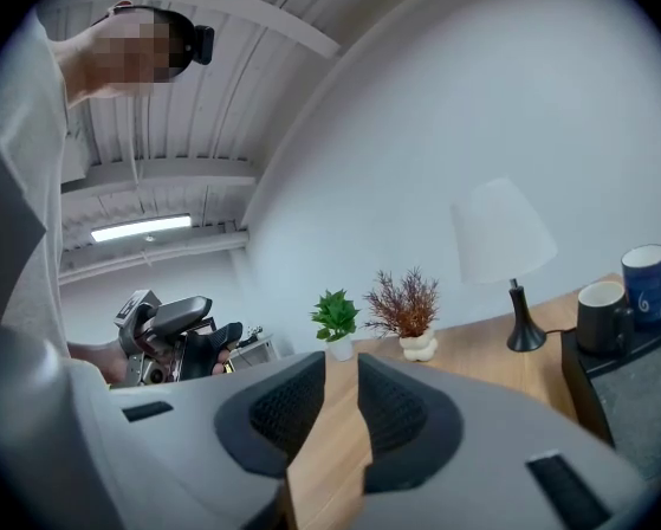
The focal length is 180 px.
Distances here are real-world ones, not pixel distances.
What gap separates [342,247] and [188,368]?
1.282 meters

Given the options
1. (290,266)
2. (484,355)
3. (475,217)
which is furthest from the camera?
(290,266)

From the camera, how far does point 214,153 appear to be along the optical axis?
5.708 ft

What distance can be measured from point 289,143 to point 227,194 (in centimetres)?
159.5

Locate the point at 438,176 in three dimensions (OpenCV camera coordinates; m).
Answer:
(0.555, -0.460, 0.783)

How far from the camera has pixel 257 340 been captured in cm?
245.2

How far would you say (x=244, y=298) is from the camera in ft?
10.982

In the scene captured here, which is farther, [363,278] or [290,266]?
[290,266]

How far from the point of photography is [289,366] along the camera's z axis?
8.7 centimetres

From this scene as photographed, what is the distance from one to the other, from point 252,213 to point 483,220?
299.1 cm

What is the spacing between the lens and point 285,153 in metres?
1.700

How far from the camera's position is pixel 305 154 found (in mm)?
1486

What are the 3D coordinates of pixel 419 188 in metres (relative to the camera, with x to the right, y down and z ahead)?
(0.484, -0.421, 0.872)

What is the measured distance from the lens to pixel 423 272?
947 millimetres

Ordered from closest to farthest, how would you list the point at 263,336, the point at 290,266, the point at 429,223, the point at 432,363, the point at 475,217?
the point at 475,217 → the point at 432,363 → the point at 429,223 → the point at 290,266 → the point at 263,336

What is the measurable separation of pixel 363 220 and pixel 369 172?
328 millimetres

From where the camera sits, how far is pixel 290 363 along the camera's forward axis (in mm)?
89

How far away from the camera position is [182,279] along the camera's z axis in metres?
2.840

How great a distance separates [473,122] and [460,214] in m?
0.770

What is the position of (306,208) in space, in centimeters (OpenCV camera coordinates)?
(-22.5, -53.1, 163.7)

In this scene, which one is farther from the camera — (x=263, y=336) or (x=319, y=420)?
(x=263, y=336)

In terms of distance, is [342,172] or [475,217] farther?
[342,172]

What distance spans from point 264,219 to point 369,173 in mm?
1757
